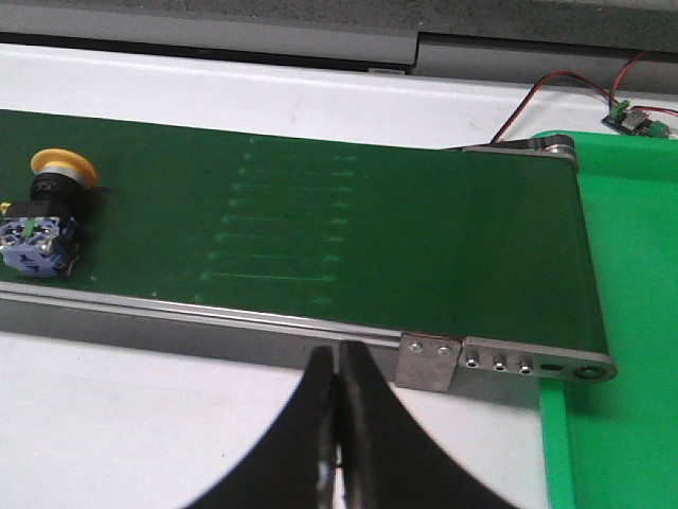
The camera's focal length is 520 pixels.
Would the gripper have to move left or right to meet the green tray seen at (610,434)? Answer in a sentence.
Relative to the end effector, the green tray seen at (610,434) falls on the right.
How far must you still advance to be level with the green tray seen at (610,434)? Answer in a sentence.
Along the tool axis, the green tray seen at (610,434) sits beyond the tool tip by 15.6 cm.
